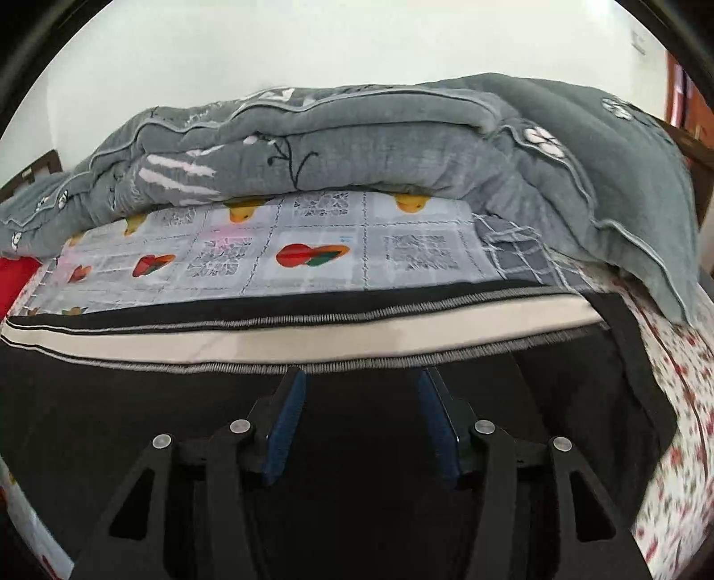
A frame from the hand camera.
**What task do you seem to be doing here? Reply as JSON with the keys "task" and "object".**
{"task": "handling or folding fabric on a bed", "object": "black cloth with a pale stripe"}

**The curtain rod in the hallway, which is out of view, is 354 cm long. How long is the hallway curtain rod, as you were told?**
The hallway curtain rod is 354 cm long.

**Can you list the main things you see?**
Bed, thick quilt, patterned sheets, striped cloth, wall, gripper fingers

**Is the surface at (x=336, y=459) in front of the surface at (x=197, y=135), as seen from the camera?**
yep

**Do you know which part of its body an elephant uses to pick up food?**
Its trunk

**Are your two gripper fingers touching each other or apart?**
Apart

